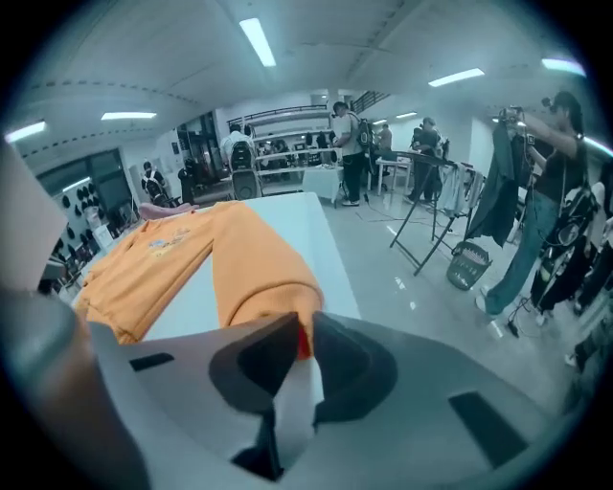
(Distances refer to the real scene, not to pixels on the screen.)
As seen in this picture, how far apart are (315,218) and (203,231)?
273 millimetres

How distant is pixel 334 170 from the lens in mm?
2086

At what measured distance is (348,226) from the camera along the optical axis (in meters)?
1.893

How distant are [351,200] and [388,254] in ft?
4.539

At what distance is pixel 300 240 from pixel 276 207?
21.7 centimetres

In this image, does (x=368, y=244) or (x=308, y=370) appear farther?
(x=368, y=244)

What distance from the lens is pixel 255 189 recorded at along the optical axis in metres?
1.772

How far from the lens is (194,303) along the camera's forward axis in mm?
155

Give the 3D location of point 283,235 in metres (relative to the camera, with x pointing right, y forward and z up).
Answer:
(-0.041, 0.278, 0.013)

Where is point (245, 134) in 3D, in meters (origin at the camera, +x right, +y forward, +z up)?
(-1.292, 2.589, 2.371)

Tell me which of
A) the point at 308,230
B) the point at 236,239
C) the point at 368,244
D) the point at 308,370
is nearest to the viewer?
the point at 308,370

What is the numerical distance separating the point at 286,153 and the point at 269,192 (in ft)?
3.321

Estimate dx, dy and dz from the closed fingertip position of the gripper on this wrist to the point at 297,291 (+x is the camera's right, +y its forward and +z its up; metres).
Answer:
(0.001, 0.008, 0.013)

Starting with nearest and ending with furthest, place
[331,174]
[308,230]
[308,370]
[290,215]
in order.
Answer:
[308,370] < [308,230] < [290,215] < [331,174]

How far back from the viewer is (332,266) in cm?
19.4

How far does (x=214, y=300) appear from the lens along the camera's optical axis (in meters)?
0.160

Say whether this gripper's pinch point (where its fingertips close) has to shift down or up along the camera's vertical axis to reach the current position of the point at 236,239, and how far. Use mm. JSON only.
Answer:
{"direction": "up", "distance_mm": 58}

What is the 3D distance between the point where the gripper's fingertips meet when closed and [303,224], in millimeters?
222

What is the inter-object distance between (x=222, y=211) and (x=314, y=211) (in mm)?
258

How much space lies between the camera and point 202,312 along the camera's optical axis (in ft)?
0.472

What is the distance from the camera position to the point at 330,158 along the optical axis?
2985 mm

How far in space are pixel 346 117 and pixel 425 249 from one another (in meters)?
2.017

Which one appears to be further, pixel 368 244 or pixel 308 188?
pixel 308 188

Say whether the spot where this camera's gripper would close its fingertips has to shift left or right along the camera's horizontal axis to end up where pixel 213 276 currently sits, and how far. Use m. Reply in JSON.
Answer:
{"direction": "left", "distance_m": 0.127}

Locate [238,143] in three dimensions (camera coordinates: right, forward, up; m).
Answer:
(-0.820, 1.473, 1.226)

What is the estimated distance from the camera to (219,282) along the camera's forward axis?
172 millimetres

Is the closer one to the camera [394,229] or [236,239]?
[236,239]
